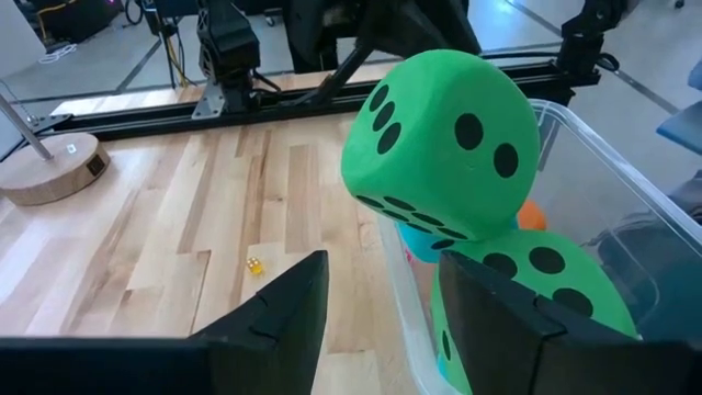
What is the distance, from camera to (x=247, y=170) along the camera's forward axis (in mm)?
528

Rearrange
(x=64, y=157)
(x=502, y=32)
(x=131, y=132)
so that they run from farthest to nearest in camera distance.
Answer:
(x=502, y=32) → (x=131, y=132) → (x=64, y=157)

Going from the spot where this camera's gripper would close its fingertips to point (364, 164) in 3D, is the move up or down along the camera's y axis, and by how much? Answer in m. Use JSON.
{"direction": "up", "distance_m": 0.037}

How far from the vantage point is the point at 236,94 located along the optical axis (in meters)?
0.598

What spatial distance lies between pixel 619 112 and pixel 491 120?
2.234 metres

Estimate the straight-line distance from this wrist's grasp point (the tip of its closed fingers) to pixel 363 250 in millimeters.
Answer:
298

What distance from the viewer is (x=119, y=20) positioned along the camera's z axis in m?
4.189

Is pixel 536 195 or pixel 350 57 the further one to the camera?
pixel 350 57

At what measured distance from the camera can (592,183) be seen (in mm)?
284

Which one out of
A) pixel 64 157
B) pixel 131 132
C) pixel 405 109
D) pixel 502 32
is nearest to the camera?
pixel 405 109

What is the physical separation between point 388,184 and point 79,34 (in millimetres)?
4771

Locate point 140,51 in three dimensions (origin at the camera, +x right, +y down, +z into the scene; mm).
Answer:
(-2104, -1480, 3472)

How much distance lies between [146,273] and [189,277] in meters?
0.054

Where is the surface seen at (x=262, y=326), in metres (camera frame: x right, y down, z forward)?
(-0.016, 0.022, 0.062)

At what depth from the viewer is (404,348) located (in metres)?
0.322

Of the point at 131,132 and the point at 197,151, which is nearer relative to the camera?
the point at 197,151

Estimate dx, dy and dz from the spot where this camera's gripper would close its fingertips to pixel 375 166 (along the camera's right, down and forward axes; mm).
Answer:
(0, -35, 59)

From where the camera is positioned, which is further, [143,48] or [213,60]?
[143,48]

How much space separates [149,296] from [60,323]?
88mm

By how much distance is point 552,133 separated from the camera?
0.325m

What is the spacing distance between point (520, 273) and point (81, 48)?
4.698 meters

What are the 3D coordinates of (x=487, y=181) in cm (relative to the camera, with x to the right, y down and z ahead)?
(6.3, -0.9, 16.8)

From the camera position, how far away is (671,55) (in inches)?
92.08

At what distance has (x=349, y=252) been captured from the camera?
404 millimetres

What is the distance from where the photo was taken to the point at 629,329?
0.160 m

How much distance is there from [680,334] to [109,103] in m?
0.890

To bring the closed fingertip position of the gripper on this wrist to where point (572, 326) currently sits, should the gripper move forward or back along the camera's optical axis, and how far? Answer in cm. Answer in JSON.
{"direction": "back", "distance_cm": 4.8}
